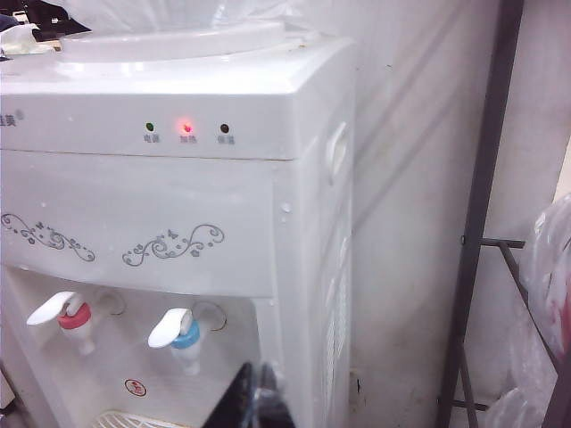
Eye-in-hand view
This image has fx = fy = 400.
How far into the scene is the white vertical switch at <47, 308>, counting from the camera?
31.4 centimeters
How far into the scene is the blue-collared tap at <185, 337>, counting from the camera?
30.0 centimeters
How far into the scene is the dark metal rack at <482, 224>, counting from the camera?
51.2 centimeters
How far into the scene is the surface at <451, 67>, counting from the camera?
46.7 centimeters
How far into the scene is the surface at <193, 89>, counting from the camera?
23.2 centimeters
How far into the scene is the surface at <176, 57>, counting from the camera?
29.5 centimeters
